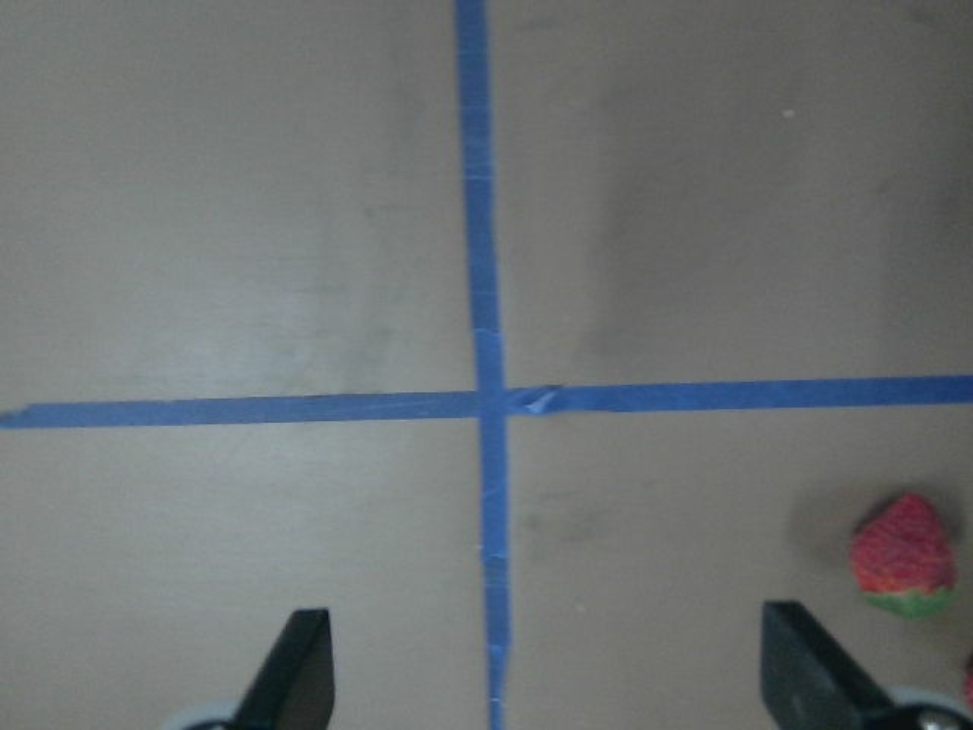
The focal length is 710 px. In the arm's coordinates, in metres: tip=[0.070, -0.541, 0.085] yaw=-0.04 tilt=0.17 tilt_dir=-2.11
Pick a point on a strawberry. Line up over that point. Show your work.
Strawberry: at (903, 566)
Where the gripper would land: (546, 467)
Gap right in the image ≈ 0.120 m
Gap up in the image ≈ -0.031 m
Image right, in the arm's axes = (cos(yaw), sin(yaw)) = (cos(-0.04), sin(-0.04)) = (0.999, -0.040)
Image up, in the arm's axes = (-sin(yaw), cos(yaw)) = (0.040, 0.999)
Move = gap right × image right + gap up × image up = 0.120 × (0.999, -0.040) + (-0.031) × (0.040, 0.999) = (0.119, -0.036) m
New position = tip + move = (0.070, -0.541) + (0.119, -0.036) = (0.189, -0.577) m
Length of the move = √(0.119² + (-0.036)²) = 0.124 m
Already lined up (within 0.02 m)? 0.124 ≥ 0.02, so no
